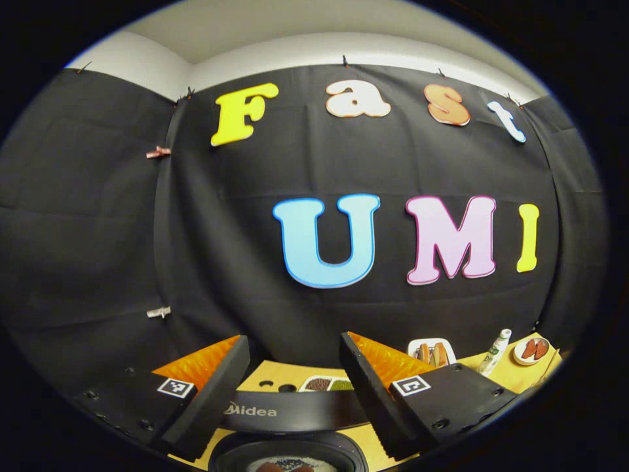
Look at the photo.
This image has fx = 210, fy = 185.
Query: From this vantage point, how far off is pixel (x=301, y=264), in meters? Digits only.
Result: 0.642
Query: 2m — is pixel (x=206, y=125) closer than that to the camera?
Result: Yes.
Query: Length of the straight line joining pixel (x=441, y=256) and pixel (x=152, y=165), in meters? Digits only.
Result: 1.167
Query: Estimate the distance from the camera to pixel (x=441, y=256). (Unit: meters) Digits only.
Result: 0.578
